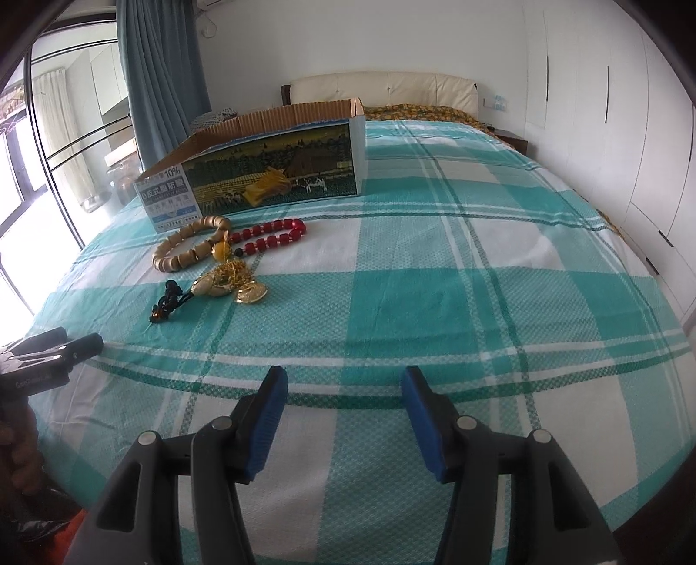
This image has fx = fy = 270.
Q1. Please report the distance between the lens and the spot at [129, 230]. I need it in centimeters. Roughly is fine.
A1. From the viewpoint of this photo, the spot at [129, 230] is 33 centimeters away.

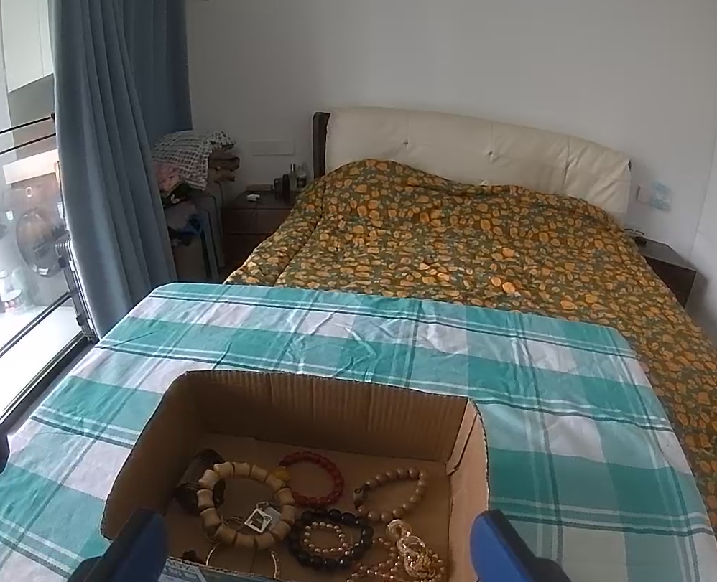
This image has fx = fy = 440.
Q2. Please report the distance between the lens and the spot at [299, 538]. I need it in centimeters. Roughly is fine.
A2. From the viewpoint of this photo, the spot at [299, 538] is 34 centimeters away.

